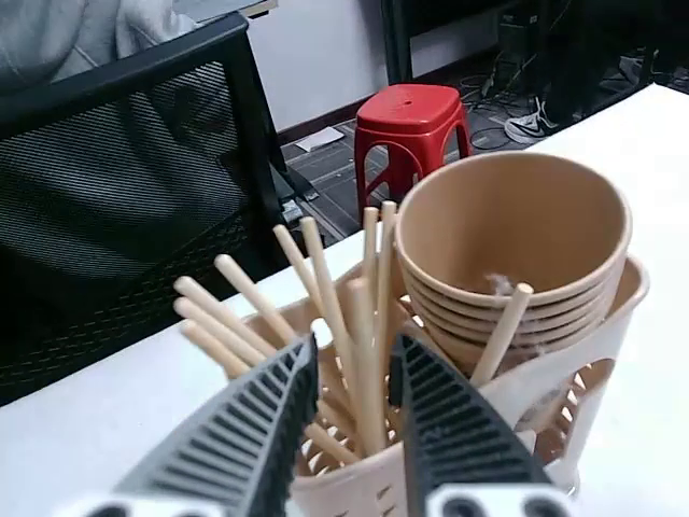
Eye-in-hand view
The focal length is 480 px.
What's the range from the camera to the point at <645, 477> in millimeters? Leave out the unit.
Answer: 266
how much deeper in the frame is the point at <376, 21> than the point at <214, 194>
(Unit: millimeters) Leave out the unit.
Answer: 1463
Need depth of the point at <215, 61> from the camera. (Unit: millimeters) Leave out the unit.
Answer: 468
